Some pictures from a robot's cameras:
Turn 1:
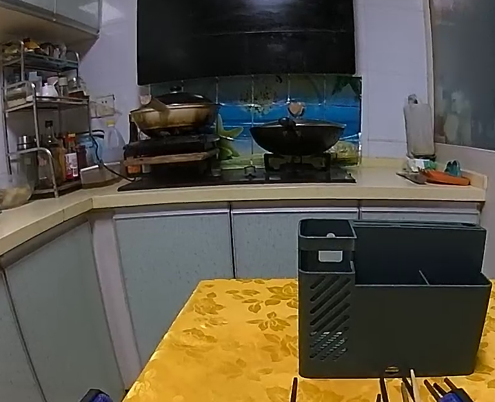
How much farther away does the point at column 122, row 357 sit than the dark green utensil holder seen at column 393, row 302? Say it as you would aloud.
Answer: Nine hundred six millimetres
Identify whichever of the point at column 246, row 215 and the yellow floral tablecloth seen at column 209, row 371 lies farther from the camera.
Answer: The point at column 246, row 215
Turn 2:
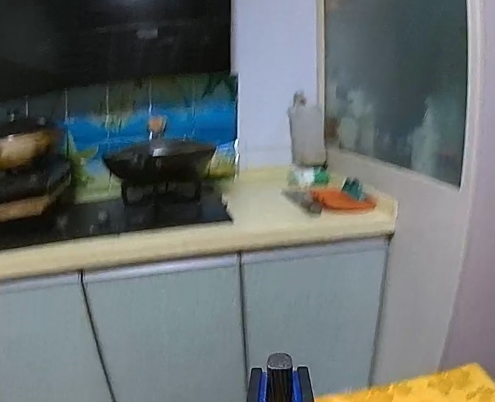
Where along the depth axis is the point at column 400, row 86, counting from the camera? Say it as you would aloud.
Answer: Nine hundred ten millimetres
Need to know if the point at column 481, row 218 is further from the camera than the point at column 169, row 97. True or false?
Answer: False
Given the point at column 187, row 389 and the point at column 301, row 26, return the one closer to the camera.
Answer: The point at column 187, row 389
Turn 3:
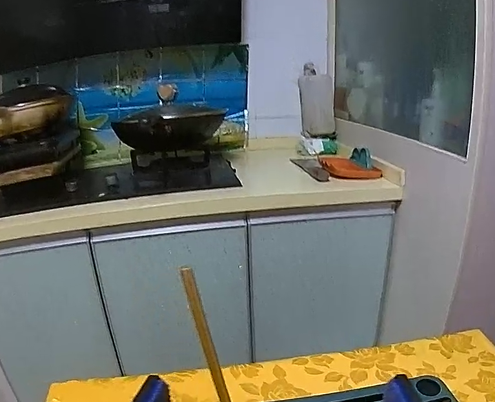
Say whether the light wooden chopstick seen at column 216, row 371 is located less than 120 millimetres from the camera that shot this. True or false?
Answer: False
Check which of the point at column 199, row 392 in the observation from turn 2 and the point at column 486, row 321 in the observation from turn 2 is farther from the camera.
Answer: The point at column 199, row 392 in the observation from turn 2
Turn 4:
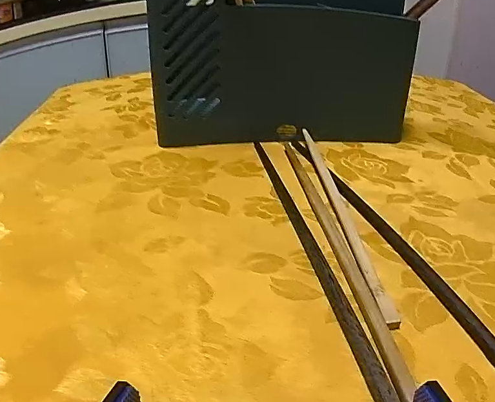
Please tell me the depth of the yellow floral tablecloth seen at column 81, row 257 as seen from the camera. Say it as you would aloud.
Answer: Two hundred two millimetres
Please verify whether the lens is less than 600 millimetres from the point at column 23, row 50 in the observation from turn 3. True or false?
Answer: False
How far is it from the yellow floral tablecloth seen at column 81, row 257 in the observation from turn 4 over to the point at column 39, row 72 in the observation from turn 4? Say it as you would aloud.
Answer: Nine hundred twenty-nine millimetres
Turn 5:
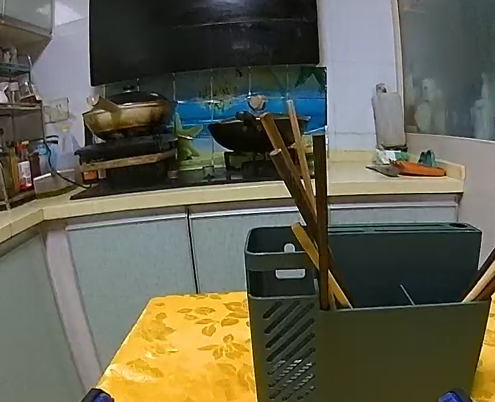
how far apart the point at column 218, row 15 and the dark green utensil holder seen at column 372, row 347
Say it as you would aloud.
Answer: One thousand three hundred forty-three millimetres
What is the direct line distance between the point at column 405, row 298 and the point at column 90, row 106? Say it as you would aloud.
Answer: One thousand five hundred thirty-four millimetres
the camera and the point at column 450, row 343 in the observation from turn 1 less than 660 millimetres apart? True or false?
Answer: True
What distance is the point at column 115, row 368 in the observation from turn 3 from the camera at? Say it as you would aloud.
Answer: Nine hundred sixty-five millimetres
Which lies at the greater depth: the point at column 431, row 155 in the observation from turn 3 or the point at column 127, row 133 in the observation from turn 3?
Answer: The point at column 127, row 133 in the observation from turn 3
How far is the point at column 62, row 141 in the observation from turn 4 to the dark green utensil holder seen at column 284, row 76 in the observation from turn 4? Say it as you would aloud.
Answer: Two hundred thirteen millimetres
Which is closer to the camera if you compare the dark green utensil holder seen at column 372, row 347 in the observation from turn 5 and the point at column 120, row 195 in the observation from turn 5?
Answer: The dark green utensil holder seen at column 372, row 347 in the observation from turn 5
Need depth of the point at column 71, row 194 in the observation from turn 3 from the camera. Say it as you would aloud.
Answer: Nine hundred forty-nine millimetres
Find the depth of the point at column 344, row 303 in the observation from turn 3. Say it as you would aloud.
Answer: One thousand thirty-seven millimetres
